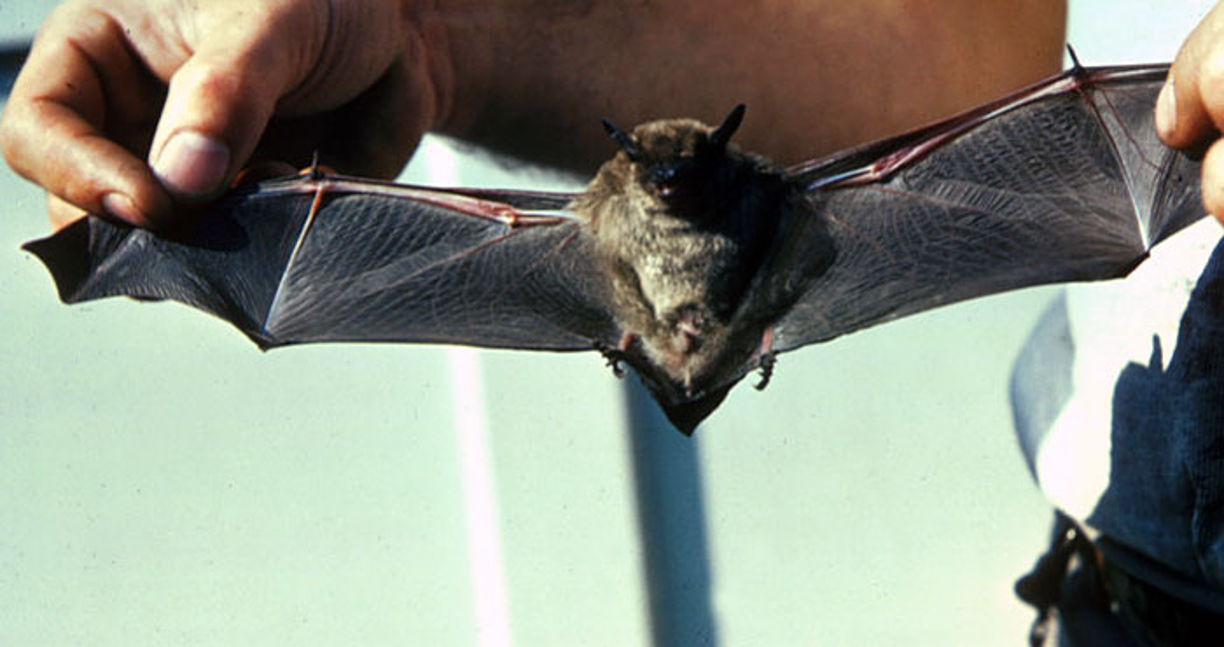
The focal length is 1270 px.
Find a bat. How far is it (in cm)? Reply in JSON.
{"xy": [681, 238], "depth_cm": 24.0}
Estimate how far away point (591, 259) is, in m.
0.252
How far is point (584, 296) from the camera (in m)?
0.253
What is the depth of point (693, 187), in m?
0.230
